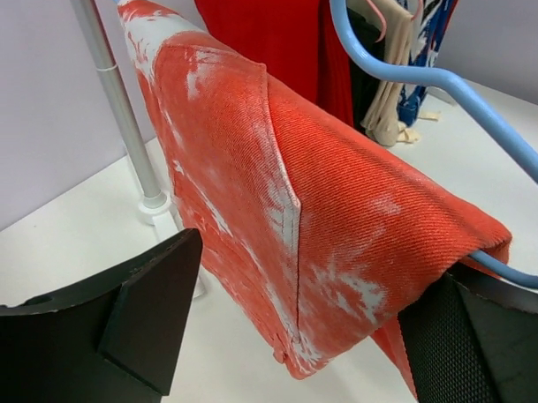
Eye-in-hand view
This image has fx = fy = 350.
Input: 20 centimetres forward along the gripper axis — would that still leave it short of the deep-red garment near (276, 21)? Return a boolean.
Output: True
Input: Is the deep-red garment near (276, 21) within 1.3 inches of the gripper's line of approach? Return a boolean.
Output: False
